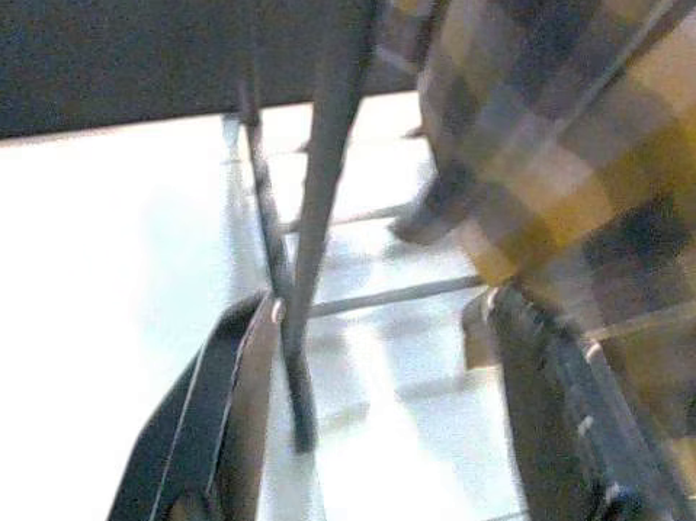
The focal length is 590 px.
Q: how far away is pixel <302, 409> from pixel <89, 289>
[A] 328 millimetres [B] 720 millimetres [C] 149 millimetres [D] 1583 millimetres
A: [A]
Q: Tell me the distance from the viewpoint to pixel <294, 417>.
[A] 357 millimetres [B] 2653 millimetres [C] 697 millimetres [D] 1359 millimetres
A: [C]
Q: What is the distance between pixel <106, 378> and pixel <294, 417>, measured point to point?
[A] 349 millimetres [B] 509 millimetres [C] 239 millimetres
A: [C]
